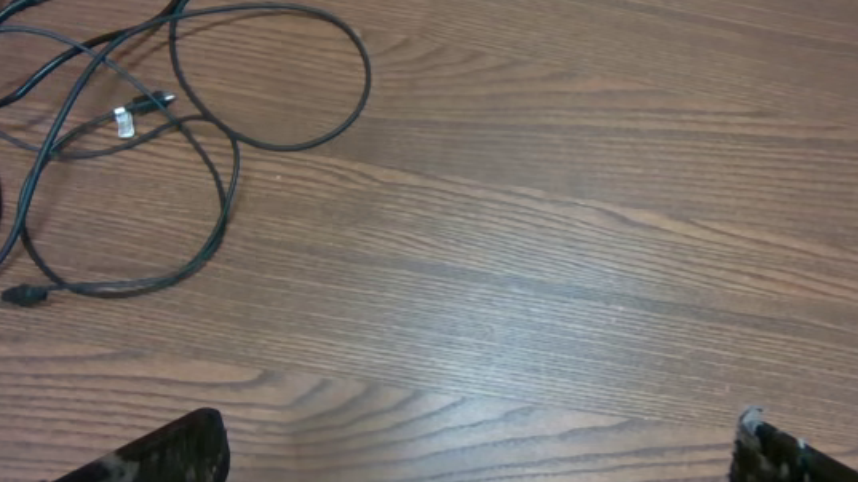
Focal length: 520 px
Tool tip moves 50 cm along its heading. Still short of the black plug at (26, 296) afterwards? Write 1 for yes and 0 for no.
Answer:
0
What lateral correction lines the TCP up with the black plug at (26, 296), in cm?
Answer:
left 29.6 cm
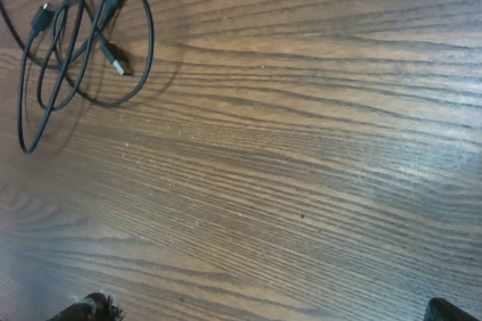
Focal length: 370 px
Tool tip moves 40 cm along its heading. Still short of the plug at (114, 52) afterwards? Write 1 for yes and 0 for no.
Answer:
0
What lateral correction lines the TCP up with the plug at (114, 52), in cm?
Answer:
left 13.5 cm
